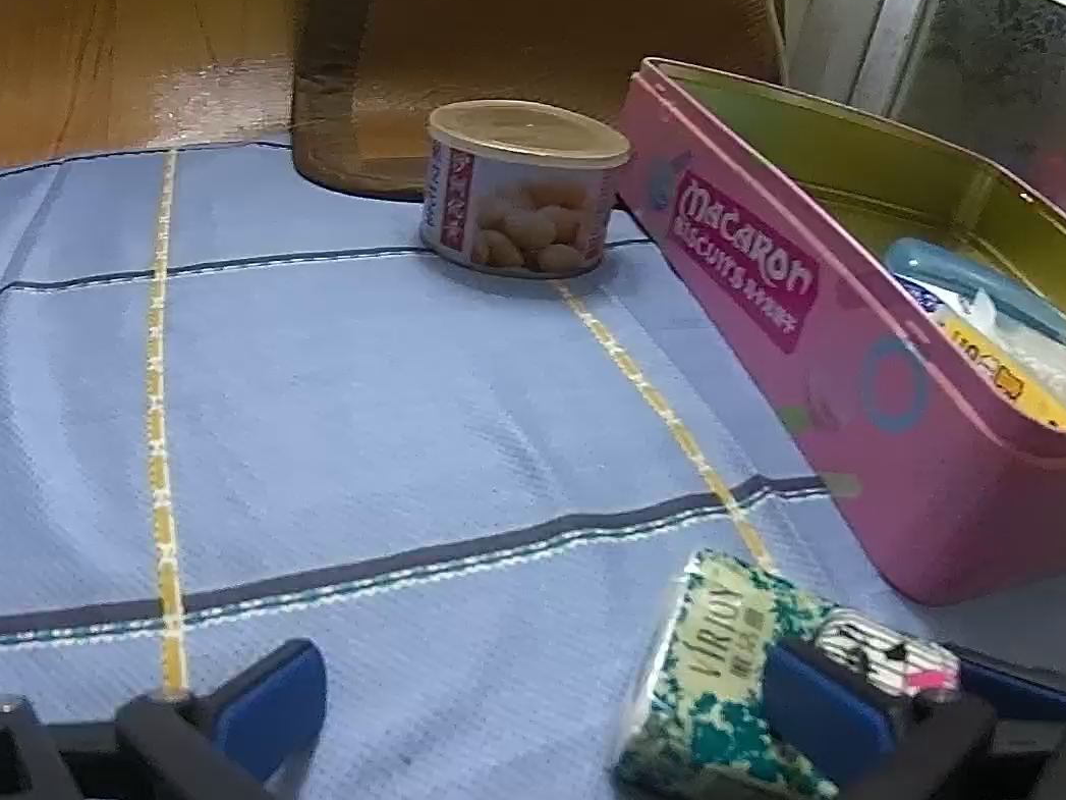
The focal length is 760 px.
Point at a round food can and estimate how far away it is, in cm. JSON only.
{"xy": [523, 187], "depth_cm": 28.3}
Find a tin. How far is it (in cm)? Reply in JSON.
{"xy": [752, 273], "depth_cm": 28.0}
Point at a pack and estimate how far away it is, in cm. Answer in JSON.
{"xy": [727, 681], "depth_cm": 14.1}
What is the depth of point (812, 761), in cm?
11.5
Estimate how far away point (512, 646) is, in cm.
17.4
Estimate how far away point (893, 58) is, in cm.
59.6
